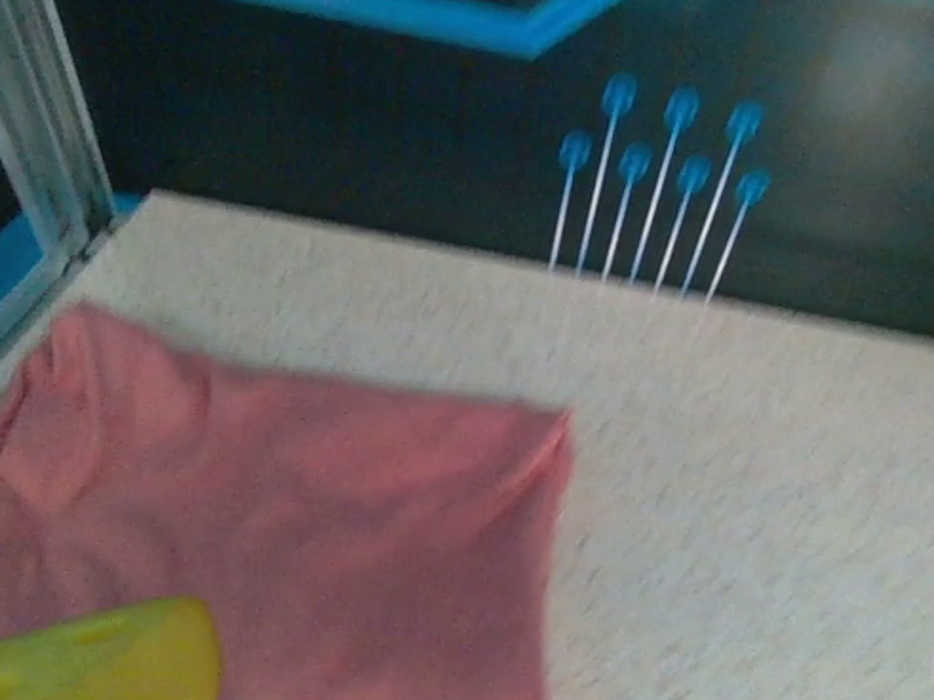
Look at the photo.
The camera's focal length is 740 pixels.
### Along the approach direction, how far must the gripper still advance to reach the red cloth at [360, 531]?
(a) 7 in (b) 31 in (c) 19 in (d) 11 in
a

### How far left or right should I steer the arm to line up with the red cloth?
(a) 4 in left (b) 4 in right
a

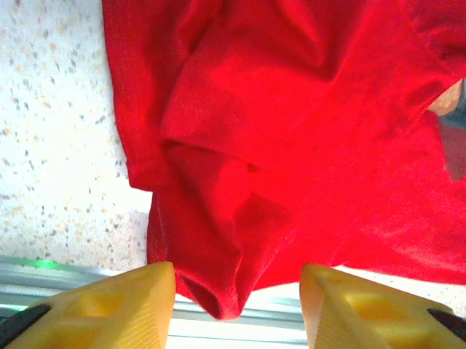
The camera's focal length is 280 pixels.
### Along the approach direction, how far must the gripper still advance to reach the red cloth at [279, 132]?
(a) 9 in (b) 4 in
b

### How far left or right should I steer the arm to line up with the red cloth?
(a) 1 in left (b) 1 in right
b

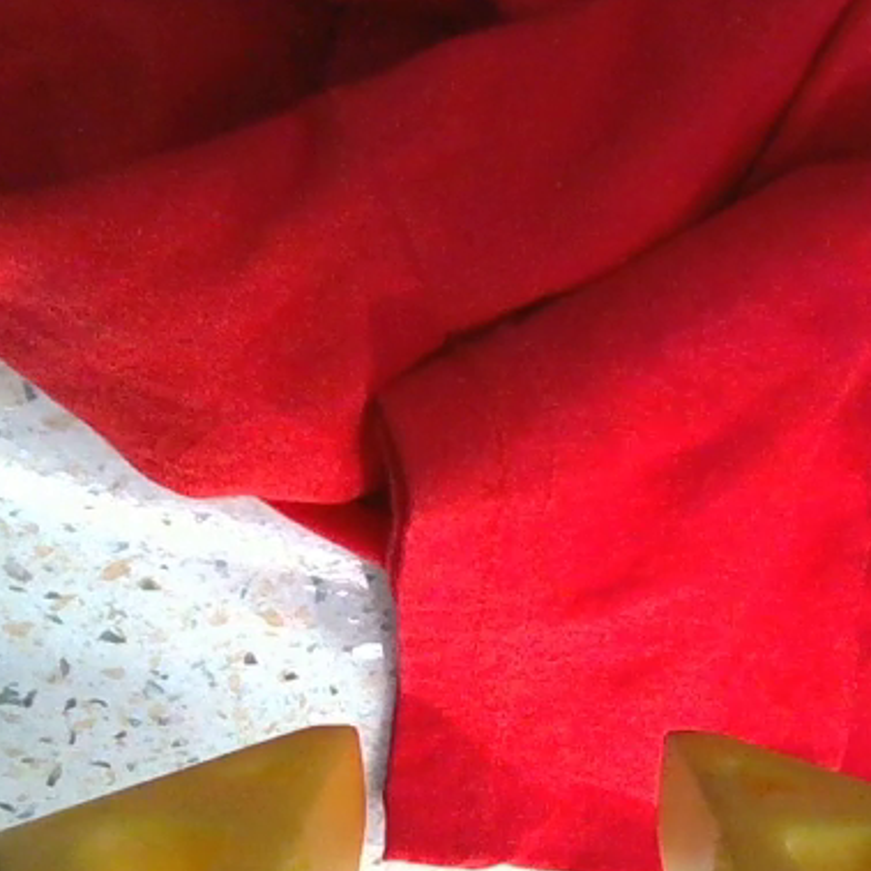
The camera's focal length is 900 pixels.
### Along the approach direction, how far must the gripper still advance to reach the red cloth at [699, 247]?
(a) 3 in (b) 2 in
b

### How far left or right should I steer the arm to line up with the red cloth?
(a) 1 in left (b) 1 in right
b

